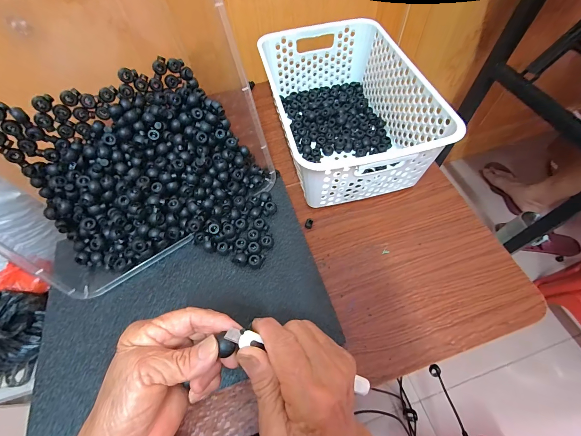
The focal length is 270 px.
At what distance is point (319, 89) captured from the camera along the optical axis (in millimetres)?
523

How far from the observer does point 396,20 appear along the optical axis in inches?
21.35

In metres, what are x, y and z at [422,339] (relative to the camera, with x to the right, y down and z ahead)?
(0.154, 0.142, 0.311)

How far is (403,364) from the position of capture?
29.8cm

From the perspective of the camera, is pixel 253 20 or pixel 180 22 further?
pixel 253 20

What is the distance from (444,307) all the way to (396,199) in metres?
0.159

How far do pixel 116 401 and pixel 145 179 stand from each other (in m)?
0.254

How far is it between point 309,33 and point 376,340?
48.4 centimetres

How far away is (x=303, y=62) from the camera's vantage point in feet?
1.602

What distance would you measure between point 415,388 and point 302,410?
2.387ft

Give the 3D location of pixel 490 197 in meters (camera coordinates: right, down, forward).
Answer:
(0.729, -0.073, 0.972)

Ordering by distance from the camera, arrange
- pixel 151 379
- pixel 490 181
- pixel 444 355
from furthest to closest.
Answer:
pixel 490 181 → pixel 444 355 → pixel 151 379

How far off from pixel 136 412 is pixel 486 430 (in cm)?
88.4

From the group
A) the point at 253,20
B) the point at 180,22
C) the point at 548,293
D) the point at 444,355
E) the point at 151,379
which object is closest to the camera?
the point at 151,379

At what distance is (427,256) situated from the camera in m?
0.358

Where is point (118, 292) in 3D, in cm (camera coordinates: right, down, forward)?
(-21.6, 9.3, 33.5)

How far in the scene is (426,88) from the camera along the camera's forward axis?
35.8 cm

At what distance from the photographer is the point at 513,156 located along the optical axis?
1044mm

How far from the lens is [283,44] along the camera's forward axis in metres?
0.457

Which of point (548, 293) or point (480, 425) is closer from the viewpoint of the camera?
point (480, 425)

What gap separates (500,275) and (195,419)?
394 millimetres

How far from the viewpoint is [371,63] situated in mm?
472

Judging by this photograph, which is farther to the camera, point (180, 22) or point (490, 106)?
point (490, 106)
